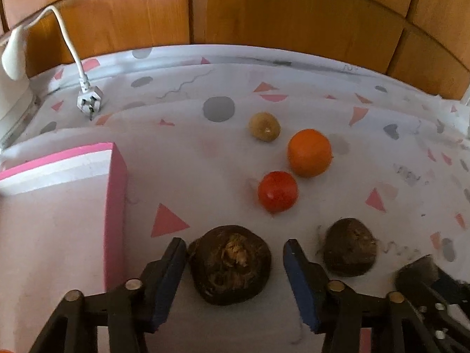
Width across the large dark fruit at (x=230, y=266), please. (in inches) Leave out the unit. 1.8
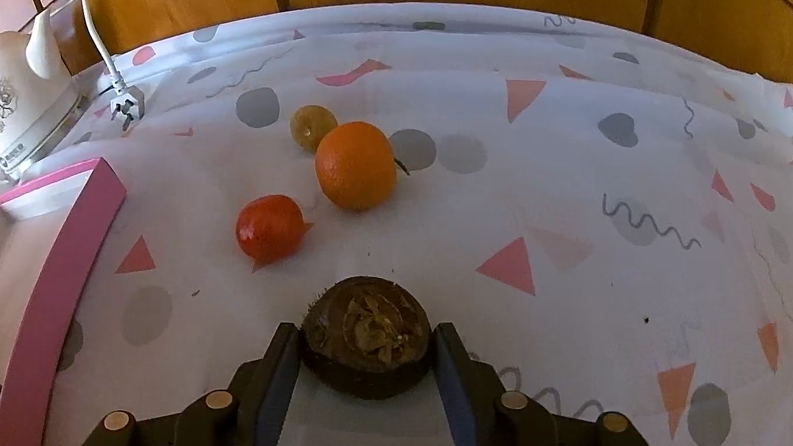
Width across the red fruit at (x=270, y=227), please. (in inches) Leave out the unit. 1.2
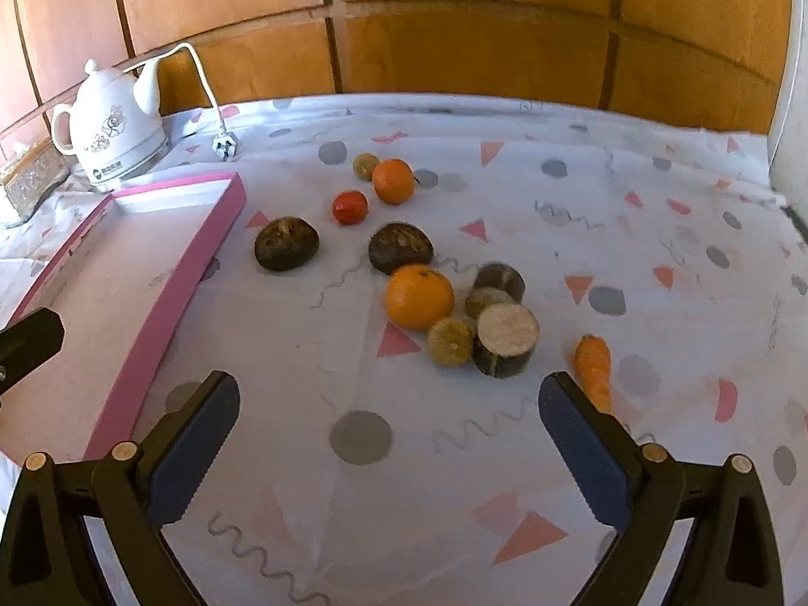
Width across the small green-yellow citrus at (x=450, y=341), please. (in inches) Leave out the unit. 0.9
